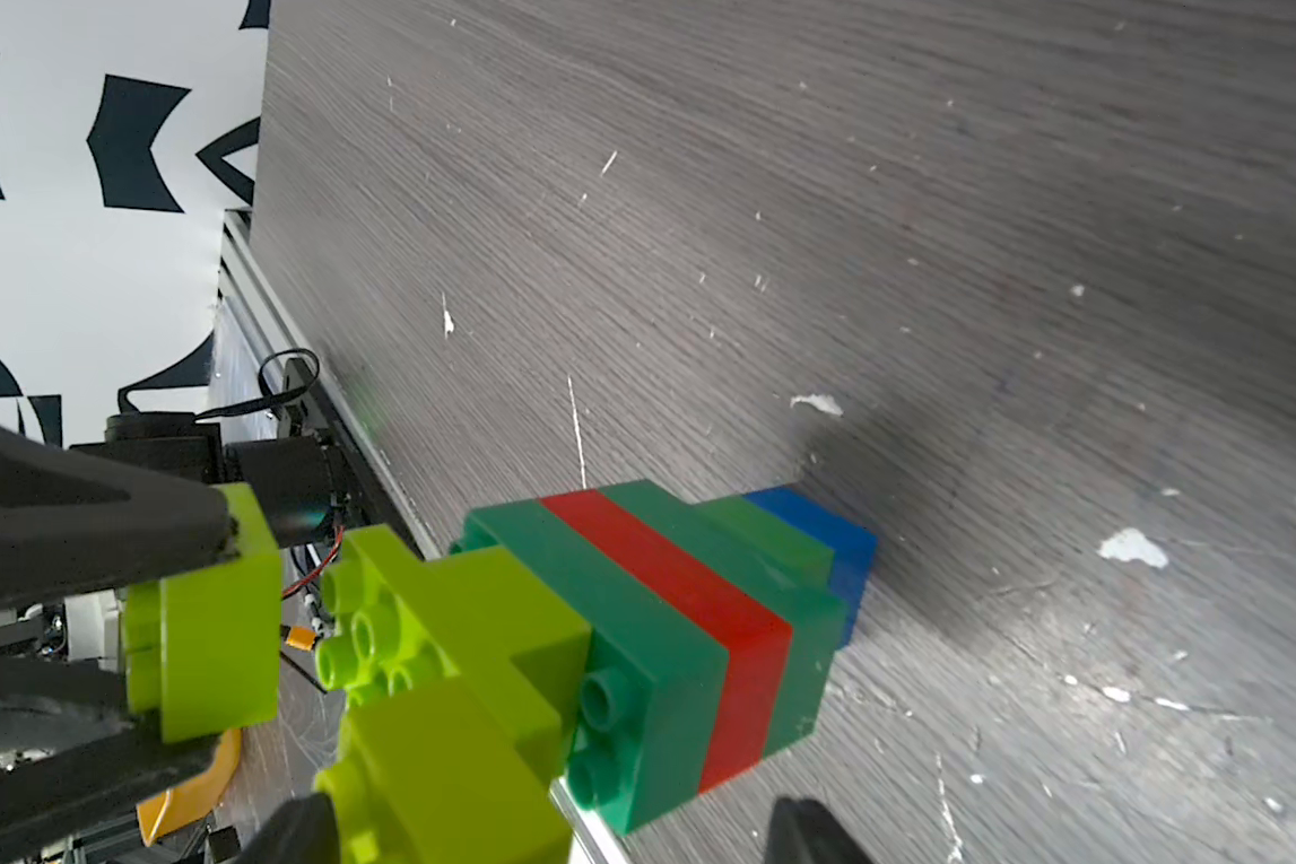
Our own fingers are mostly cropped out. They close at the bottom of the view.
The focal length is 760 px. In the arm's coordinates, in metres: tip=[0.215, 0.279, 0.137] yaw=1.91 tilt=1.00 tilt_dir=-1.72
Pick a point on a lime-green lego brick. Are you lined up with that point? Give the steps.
Lime-green lego brick: pixel (464, 613)
Going straight down, the gripper lands at: (1035, 629)
Offset right in the image: about -0.051 m
Offset up in the image: about 0.011 m
Image right, in the arm's axes = (cos(yaw), sin(yaw)) = (cos(1.91), sin(1.91)) = (-0.333, 0.943)
Image up, in the arm's axes = (-sin(yaw), cos(yaw)) = (-0.943, -0.333)
Move = offset right * image right + offset up * image up = -0.051 * (-0.333, 0.943) + 0.011 * (-0.943, -0.333) = (0.007, -0.052) m
Goal = tip + move = (0.215, 0.279) + (0.007, -0.052) = (0.222, 0.227) m
Length of the move = sqrt(0.007^2 + (-0.052)^2) = 0.052 m
Lined up (within 0.02 m)? 0.052 >= 0.02, so no
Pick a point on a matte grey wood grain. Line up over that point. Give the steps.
Matte grey wood grain: pixel (1136, 144)
Going straight down, the gripper lands at: (1035, 629)
Offset right in the image: about 0.017 m
Offset up in the image: about 0.096 m
Image right, in the arm's axes = (cos(yaw), sin(yaw)) = (cos(1.91), sin(1.91)) = (-0.333, 0.943)
Image up, in the arm's axes = (-sin(yaw), cos(yaw)) = (-0.943, -0.333)
Move = offset right * image right + offset up * image up = 0.017 * (-0.333, 0.943) + 0.096 * (-0.943, -0.333) = (-0.096, -0.016) m
Goal = tip + move = (0.215, 0.279) + (-0.096, -0.016) = (0.119, 0.263) m
Length of the move = sqrt((-0.096)^2 + (-0.016)^2) = 0.097 m
Lined up before moving (within 0.02 m)? 0.097 >= 0.02, so no
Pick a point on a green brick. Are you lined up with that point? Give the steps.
Green brick: pixel (653, 680)
Going straight down, the gripper lands at: (1035, 629)
Offset right in the image: about -0.023 m
Offset up in the image: about 0.003 m
Image right, in the arm's axes = (cos(yaw), sin(yaw)) = (cos(1.91), sin(1.91)) = (-0.333, 0.943)
Image up, in the arm's axes = (-sin(yaw), cos(yaw)) = (-0.943, -0.333)
Move = offset right * image right + offset up * image up = -0.023 * (-0.333, 0.943) + 0.003 * (-0.943, -0.333) = (0.005, -0.023) m
Goal = tip + move = (0.215, 0.279) + (0.005, -0.023) = (0.220, 0.256) m
Length of the move = sqrt(0.005^2 + (-0.023)^2) = 0.024 m
Lined up (within 0.02 m)? 0.024 >= 0.02, so no
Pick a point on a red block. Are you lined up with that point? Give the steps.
Red block: pixel (676, 576)
Going straight down, the gripper lands at: (1035, 629)
Offset right in the image: about -0.043 m
Offset up in the image: about 0.012 m
Image right, in the arm's axes = (cos(yaw), sin(yaw)) = (cos(1.91), sin(1.91)) = (-0.333, 0.943)
Image up, in the arm's axes = (-sin(yaw), cos(yaw)) = (-0.943, -0.333)
Move = offset right * image right + offset up * image up = -0.043 * (-0.333, 0.943) + 0.012 * (-0.943, -0.333) = (0.003, -0.045) m
Goal = tip + move = (0.215, 0.279) + (0.003, -0.045) = (0.218, 0.234) m
Length of the move = sqrt(0.003^2 + (-0.045)^2) = 0.045 m
Lined up (within 0.02 m)? 0.045 >= 0.02, so no
